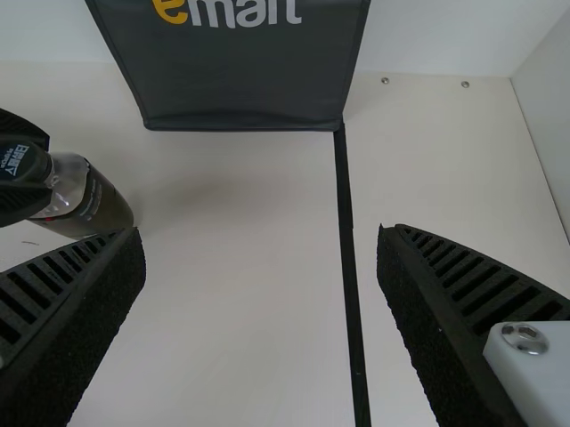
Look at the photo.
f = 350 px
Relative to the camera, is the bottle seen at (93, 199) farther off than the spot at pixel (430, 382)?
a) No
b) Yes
b
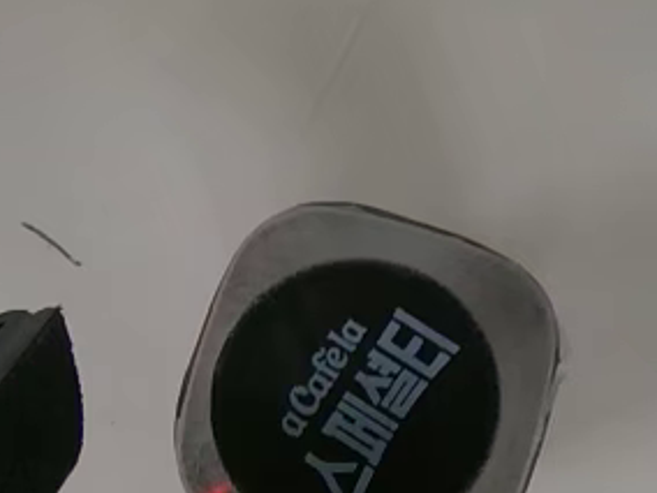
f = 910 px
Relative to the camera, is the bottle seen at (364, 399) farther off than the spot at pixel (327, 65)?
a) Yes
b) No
b
